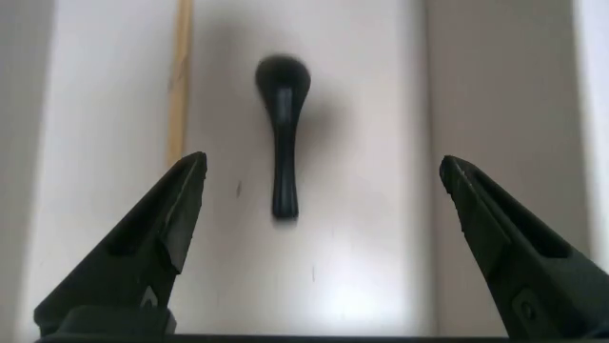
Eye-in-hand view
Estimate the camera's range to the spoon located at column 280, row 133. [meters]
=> Roughly 0.230 meters from the viewpoint.
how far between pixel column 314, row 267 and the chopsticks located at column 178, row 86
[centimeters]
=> approx 17.8 centimeters
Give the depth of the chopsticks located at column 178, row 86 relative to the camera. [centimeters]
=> Looks like 24.6 centimeters.
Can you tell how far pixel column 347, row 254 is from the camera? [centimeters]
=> Pixel column 347, row 254 sits about 24.6 centimeters away.
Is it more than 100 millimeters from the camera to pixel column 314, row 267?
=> Yes
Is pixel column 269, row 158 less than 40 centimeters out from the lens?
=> Yes
